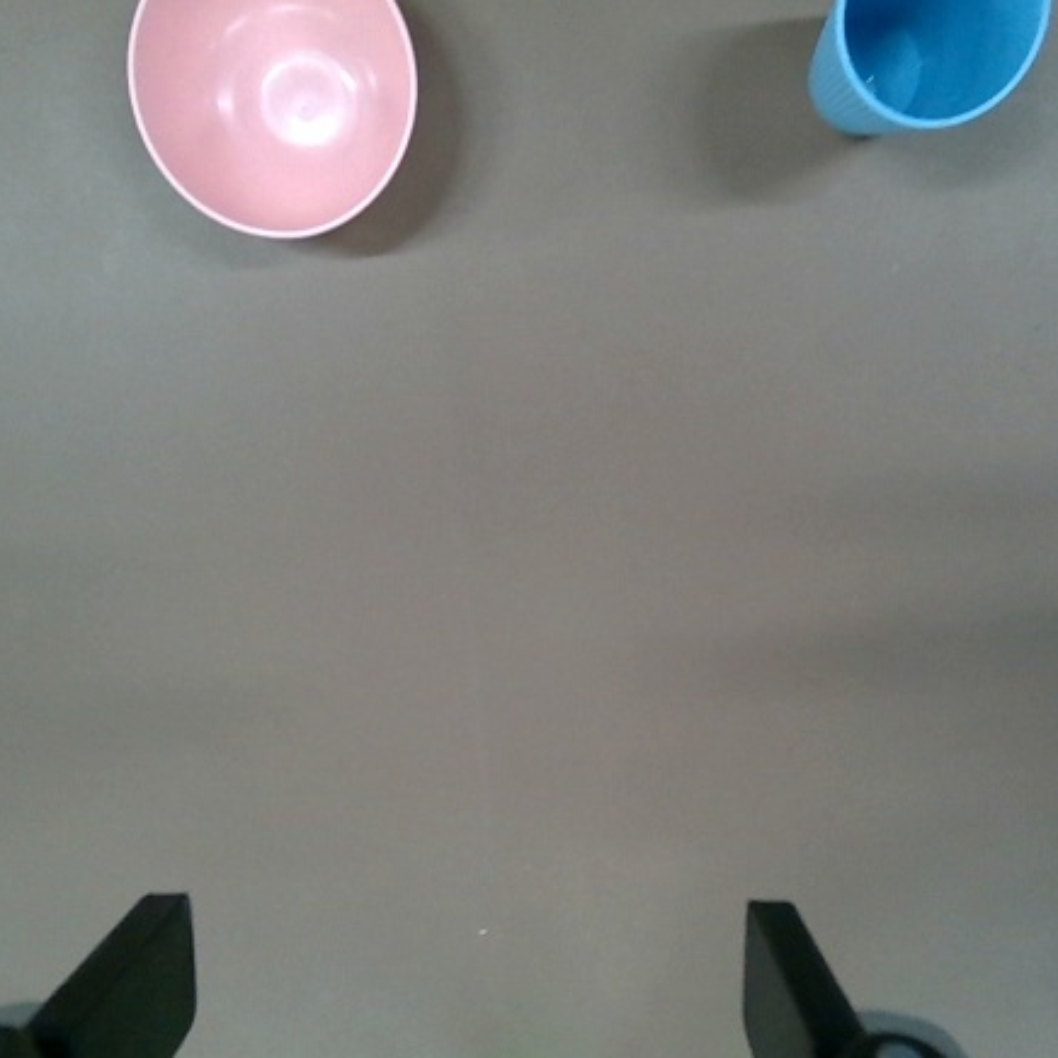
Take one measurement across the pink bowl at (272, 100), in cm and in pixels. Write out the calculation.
Real size ≈ 13.1 cm
Edge pixels: (137, 115), (413, 115)
Apparent size = 413 - 137 = 276 px
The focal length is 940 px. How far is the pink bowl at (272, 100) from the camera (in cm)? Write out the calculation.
Distance from the camera = focal length · real size / apparent size = 940 · 13.1 / 276 = 44.6 cm
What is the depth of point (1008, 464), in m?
0.520
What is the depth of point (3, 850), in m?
0.621
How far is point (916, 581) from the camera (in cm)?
54.1
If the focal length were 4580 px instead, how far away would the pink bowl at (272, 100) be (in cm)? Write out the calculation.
Distance from the camera = focal length · real size / apparent size = 4580 · 13.1 / 276 = 217.4 cm
